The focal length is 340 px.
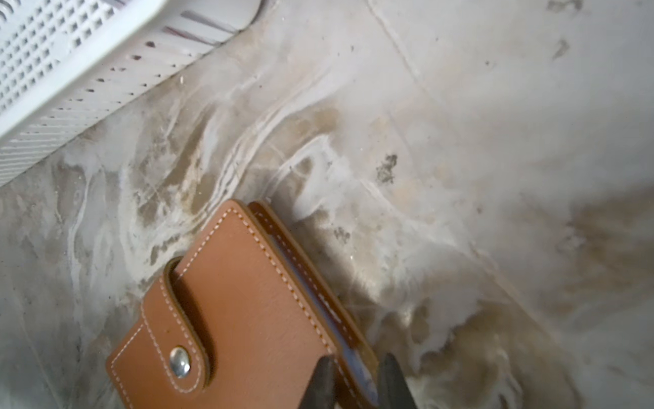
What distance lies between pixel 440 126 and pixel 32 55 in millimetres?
221

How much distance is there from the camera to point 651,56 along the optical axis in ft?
0.220

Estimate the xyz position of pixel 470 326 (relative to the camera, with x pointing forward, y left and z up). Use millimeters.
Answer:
(95, -40, -32)

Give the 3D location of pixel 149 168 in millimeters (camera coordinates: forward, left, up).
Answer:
(159, 78, 16)

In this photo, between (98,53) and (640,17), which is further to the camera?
(98,53)

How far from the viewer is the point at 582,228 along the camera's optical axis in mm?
78

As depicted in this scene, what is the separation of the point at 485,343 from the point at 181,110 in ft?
0.447

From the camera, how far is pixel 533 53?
7.8cm

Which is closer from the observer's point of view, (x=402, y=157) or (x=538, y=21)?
(x=538, y=21)

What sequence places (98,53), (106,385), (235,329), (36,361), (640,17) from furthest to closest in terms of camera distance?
1. (36,361)
2. (106,385)
3. (235,329)
4. (98,53)
5. (640,17)

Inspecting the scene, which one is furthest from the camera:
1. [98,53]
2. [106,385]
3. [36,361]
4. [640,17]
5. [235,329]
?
[36,361]

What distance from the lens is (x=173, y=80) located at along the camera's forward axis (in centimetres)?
14.5

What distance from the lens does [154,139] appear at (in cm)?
15.6

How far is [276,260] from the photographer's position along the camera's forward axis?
10.8 cm

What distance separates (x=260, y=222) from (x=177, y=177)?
55mm

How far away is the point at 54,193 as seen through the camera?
8.09 inches

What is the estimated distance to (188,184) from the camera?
14.8cm

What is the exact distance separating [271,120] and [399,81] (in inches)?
1.91

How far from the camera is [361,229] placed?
10.9 centimetres

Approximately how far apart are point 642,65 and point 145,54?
139mm

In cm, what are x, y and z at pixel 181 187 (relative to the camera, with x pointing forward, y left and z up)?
(15.0, 6.1, 0.7)

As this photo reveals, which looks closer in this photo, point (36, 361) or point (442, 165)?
point (442, 165)
